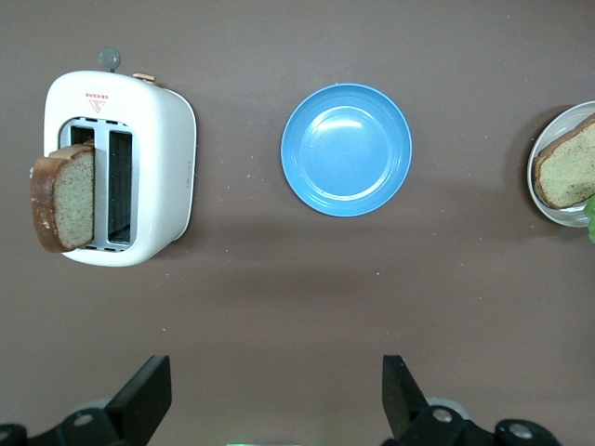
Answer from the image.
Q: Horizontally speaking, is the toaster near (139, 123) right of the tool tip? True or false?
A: false
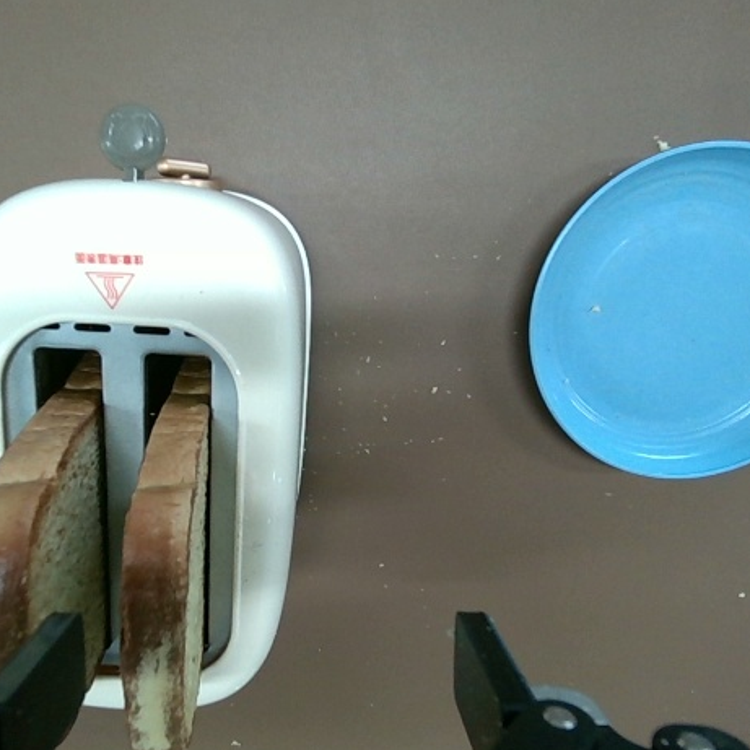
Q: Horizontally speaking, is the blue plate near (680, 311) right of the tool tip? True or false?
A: true
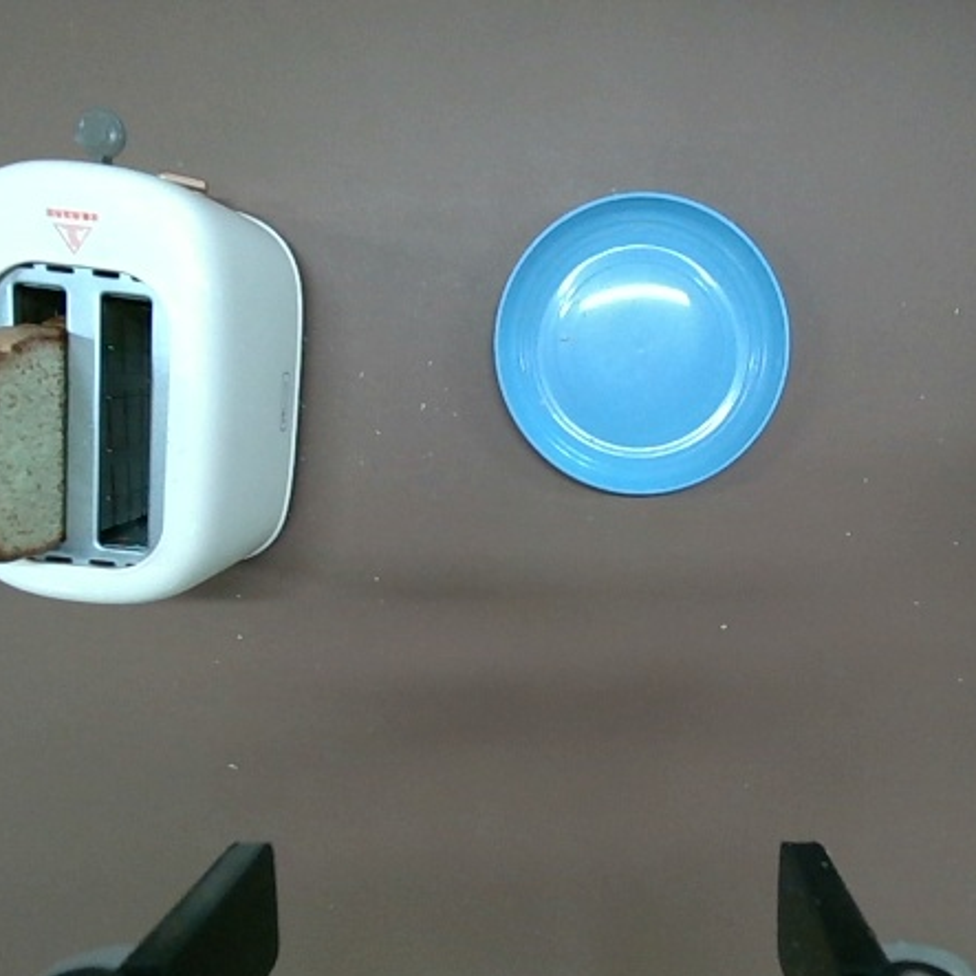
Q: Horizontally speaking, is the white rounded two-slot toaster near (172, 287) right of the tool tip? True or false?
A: false
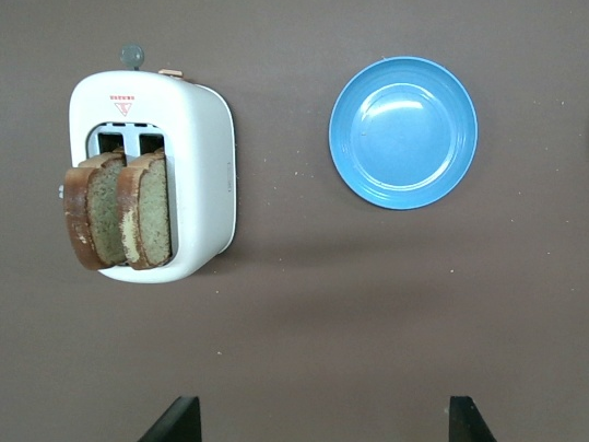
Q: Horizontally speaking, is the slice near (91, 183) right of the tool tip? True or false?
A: false
